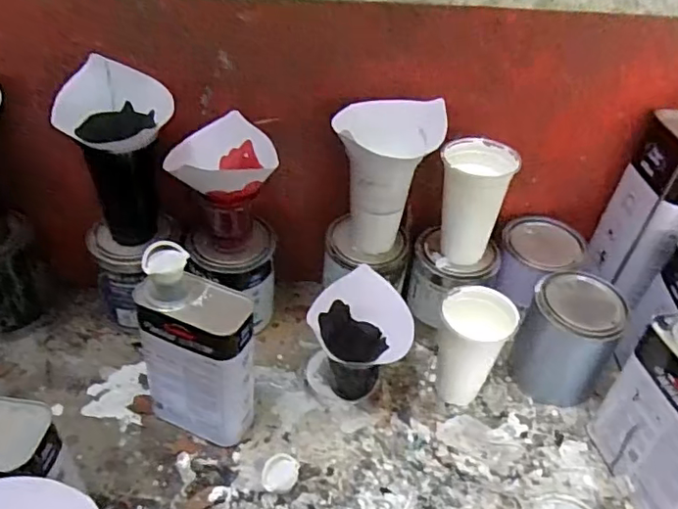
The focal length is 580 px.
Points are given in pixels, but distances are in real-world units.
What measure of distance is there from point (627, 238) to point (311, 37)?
0.459 metres

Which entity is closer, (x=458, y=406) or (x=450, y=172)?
(x=450, y=172)

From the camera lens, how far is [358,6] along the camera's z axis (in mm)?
601

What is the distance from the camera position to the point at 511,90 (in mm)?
677

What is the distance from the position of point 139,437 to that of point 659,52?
721mm

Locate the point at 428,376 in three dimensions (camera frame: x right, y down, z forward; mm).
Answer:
(114, 155, 742)

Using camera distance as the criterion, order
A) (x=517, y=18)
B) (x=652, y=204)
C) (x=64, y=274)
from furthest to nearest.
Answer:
(x=64, y=274)
(x=652, y=204)
(x=517, y=18)

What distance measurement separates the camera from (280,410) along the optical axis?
0.687 m

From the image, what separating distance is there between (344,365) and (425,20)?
38.3 cm

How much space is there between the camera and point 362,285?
2.215 feet

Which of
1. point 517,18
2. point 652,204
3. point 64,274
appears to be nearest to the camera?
point 517,18

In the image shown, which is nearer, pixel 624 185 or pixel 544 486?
pixel 544 486

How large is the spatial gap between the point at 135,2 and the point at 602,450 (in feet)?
2.301

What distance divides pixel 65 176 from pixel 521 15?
0.563m

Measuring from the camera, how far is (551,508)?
61.6 cm

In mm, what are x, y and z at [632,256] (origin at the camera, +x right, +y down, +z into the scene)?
(365, 3, 725)

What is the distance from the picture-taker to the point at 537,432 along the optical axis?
27.16 inches

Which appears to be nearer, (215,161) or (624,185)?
(215,161)

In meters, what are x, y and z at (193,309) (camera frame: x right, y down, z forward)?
(-0.141, 0.054, 0.566)

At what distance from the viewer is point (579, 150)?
74.0 centimetres

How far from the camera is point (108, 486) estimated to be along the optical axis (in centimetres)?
60.9

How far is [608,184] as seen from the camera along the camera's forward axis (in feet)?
2.533

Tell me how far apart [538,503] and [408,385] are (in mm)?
195
